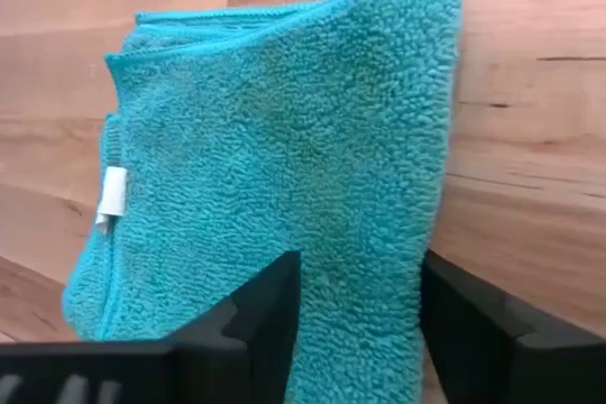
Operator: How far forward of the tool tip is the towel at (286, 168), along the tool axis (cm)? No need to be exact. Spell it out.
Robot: two centimetres
